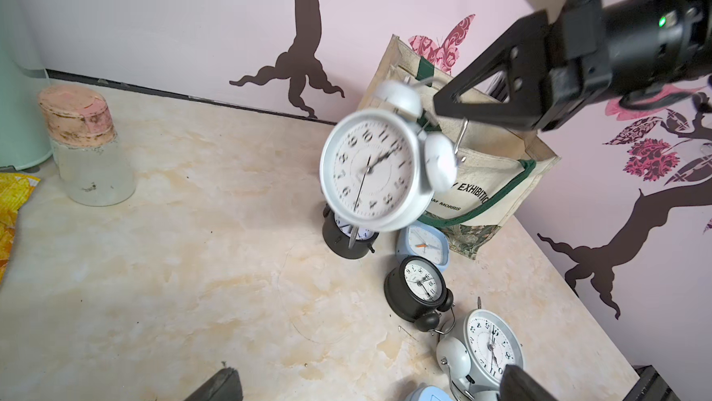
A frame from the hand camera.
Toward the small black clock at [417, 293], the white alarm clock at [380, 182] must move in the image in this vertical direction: down.
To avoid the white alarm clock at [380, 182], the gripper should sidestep left.
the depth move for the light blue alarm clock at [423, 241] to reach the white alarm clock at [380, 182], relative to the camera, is closer
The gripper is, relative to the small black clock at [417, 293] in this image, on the left.
